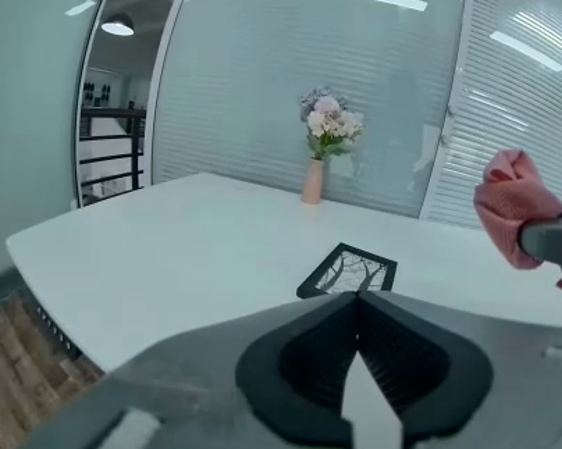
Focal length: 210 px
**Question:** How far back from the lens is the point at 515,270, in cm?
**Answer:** 29.3cm.

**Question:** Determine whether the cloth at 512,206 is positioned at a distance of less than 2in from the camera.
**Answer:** No.

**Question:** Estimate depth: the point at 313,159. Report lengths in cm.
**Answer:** 54.7cm.

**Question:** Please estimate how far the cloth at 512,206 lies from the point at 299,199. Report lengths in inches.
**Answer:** 21.7in.

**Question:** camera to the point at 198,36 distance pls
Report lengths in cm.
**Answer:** 62.8cm.

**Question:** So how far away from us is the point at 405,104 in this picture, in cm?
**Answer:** 47.3cm.

